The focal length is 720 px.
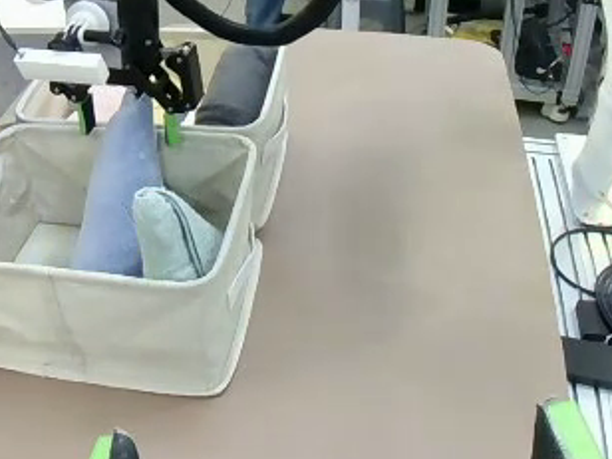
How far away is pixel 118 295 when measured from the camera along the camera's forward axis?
552 mm

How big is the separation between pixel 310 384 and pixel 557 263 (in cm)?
50.1

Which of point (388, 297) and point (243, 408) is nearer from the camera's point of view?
point (243, 408)

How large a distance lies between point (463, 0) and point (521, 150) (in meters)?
2.407

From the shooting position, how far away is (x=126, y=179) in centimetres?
65.7

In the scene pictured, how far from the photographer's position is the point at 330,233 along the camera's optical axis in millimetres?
804

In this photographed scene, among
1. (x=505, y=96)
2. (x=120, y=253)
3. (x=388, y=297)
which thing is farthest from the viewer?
(x=505, y=96)

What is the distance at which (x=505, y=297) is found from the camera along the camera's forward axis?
0.734 meters

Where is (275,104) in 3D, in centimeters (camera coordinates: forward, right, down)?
(78.1, -3.3, -13.7)

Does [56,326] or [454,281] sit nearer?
[56,326]

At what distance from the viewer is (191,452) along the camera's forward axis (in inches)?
23.18

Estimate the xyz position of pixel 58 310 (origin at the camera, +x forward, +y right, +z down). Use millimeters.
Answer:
(576, -206, 68)

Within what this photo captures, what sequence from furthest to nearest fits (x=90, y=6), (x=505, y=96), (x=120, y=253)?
(x=505, y=96) > (x=120, y=253) > (x=90, y=6)

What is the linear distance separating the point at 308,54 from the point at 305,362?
0.607 meters

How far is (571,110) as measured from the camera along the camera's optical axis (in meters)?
2.738

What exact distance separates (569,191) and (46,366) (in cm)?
85.2

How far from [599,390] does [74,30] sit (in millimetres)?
703

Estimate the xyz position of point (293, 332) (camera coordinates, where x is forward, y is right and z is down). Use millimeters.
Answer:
(693, -12, 100)

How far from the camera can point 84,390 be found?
63.2cm

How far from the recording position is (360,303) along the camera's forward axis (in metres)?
0.725

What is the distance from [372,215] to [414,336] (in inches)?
7.28

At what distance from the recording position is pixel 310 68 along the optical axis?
3.584 feet

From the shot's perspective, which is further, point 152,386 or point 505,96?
point 505,96
